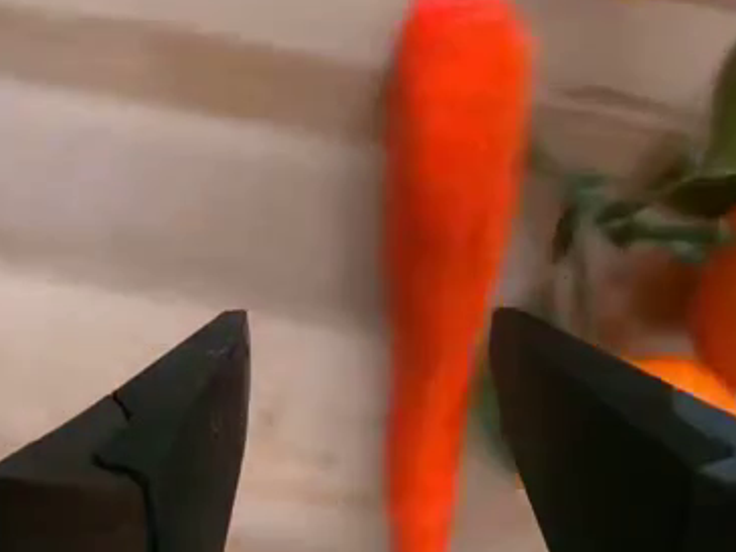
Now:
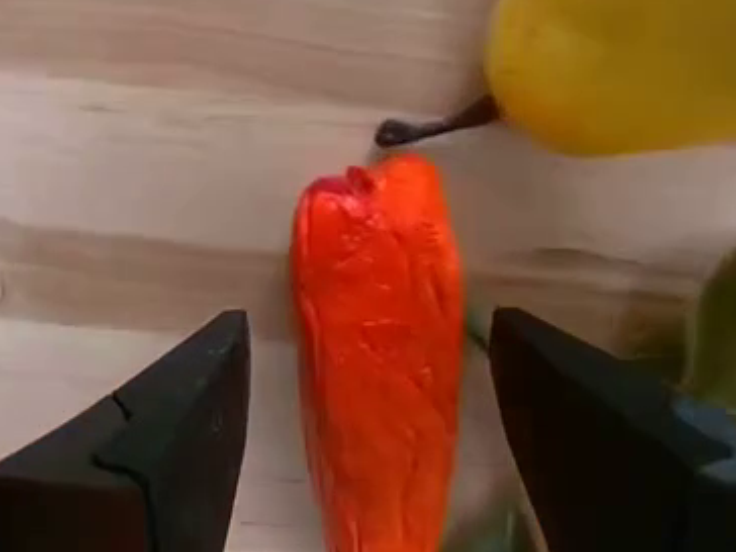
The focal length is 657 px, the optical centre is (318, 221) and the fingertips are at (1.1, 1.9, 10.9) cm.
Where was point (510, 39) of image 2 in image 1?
out of view
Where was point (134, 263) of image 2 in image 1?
[264, 69]
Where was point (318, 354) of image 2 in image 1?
[408, 167]
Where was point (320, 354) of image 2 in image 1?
[410, 168]
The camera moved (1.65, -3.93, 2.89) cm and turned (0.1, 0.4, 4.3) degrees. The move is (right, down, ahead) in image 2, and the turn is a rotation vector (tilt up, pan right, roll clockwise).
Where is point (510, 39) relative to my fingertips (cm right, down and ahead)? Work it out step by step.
Same point in image 1: out of view, so can't triangulate
Estimated depth ≈ 9.1 cm
Right of the camera = (x − centre x) × depth ÷ focal length = (510 − 318) × 9.1 ÷ 657 = 2.7 cm
Down from the camera = (y − centre y) × depth ÷ focal length = (39 − 221) × 9.1 ÷ 657 = -2.5 cm
Offset = (right, down, depth) − fingertips = (2.7, -2.5, 9.1) − (1.1, 1.9, 10.9) = (1.6, -4.4, -1.8) cm
Is that point where the fingertips would close? no
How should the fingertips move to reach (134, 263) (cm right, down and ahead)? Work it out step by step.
Same point in image 1: (264, 69)
Lens distortion: small
With the camera's turn undone = (264, 69) rotated by (-0.1, -0.4, -4.3) degrees = (248, 75)
Parallax in y = 75 − 263 = -188 px
Pixels from centre = 75 − 221 = -146 px
Depth = (focal length × move down − pixels from centre × move ahead) ÷ parallax = (657 × (-3.93) − (-146) × 2.89) ÷ (-188) = (-2582.01 − (-421.94)) ÷ (-188) = -2160.07 ÷ (-188) = 11.5 cm
Right of the camera = (x − centre x) × depth ÷ focal length = (134 − 318) × 11.5 ÷ 657 = -3.2 cm
Down from the camera = (y − centre y) × depth ÷ focal length = (263 − 221) × 11.5 ÷ 657 = 0.7 cm
Offset = (right, down, depth) − fingertips = (-3.2, 0.7, 11.5) − (1.1, 1.9, 10.9) = (-4.3, -1.2, 0.6) cm
Is that point where the fingertips would close? maybe
